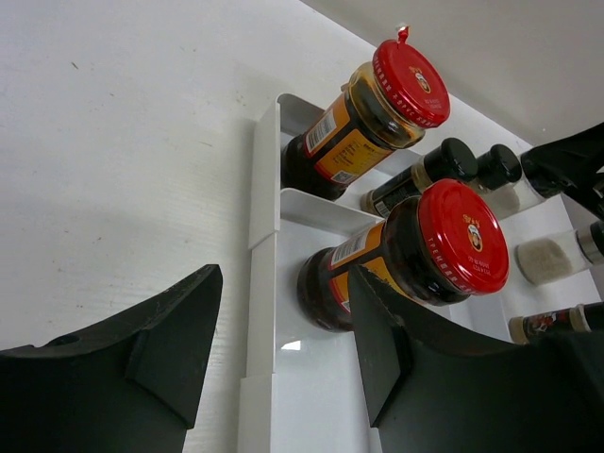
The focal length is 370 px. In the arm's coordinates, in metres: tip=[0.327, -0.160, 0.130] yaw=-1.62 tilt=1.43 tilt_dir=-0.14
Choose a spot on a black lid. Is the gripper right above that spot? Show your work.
Black lid: pixel (454, 160)
Going straight down, the gripper lands at: (189, 333)
Gap right in the picture ≈ 0.157 m
Gap up in the picture ≈ 0.132 m
Picture right, in the arm's axes = (cos(yaw), sin(yaw)) = (cos(-1.62), sin(-1.62)) = (-0.049, -0.999)
Picture up, in the arm's axes = (-sin(yaw), cos(yaw)) = (0.999, -0.049)
Move = gap right · picture right + gap up · picture up = 0.157 · (-0.049, -0.999) + 0.132 · (0.999, -0.049) = (0.124, -0.163) m
Target = tip + move = (0.327, -0.160) + (0.124, -0.163) = (0.451, -0.323) m
Length of the move = √(0.124² + (-0.163)²) = 0.205 m
Lined up (within 0.02 m)? 0.205 ≥ 0.02, so no
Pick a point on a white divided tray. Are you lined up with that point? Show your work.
White divided tray: pixel (303, 401)
Going straight down, the gripper lands at: (189, 333)
Gap right in the picture ≈ 0.086 m
Gap up in the picture ≈ -0.036 m
Picture right, in the arm's axes = (cos(yaw), sin(yaw)) = (cos(-1.62), sin(-1.62)) = (-0.049, -0.999)
Picture up, in the arm's axes = (-sin(yaw), cos(yaw)) = (0.999, -0.049)
Move = gap right · picture right + gap up · picture up = 0.086 · (-0.049, -0.999) + (-0.036) · (0.999, -0.049) = (-0.040, -0.084) m
Target = tip + move = (0.327, -0.160) + (-0.040, -0.084) = (0.287, -0.244) m
Length of the move = √((-0.040)² + (-0.084)²) = 0.093 m
Lined up (within 0.02 m)? 0.093 ≥ 0.02, so no
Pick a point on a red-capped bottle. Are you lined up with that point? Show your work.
Red-capped bottle: pixel (439, 249)
Going straight down, the gripper lands at: (189, 333)
Gap right in the picture ≈ 0.077 m
Gap up in the picture ≈ 0.023 m
Picture right, in the arm's axes = (cos(yaw), sin(yaw)) = (cos(-1.62), sin(-1.62)) = (-0.049, -0.999)
Picture up, in the arm's axes = (-sin(yaw), cos(yaw)) = (0.999, -0.049)
Move = gap right · picture right + gap up · picture up = 0.077 · (-0.049, -0.999) + 0.023 · (0.999, -0.049) = (0.019, -0.078) m
Target = tip + move = (0.327, -0.160) + (0.019, -0.078) = (0.346, -0.238) m
Length of the move = √(0.019² + (-0.078)²) = 0.080 m
Lined up (within 0.02 m)? 0.080 ≥ 0.02, so no
